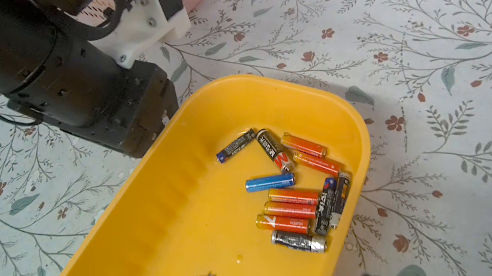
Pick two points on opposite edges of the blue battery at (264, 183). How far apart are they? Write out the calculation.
Real span: about 4.5 cm
Edge pixels: (245, 186), (294, 179)
Apparent span = sqrt((294 - 245)^2 + (186 - 179)^2) = 49 px
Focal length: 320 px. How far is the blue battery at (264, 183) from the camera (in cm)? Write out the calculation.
Depth = focal length * real span / apparent span = 320 * 4.5 / 49 = 29.4 cm
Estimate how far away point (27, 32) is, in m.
0.176
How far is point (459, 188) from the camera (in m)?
0.247
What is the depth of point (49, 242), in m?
0.307
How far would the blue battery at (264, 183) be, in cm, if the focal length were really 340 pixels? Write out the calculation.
Depth = focal length * real span / apparent span = 340 * 4.5 / 49 = 31.2 cm
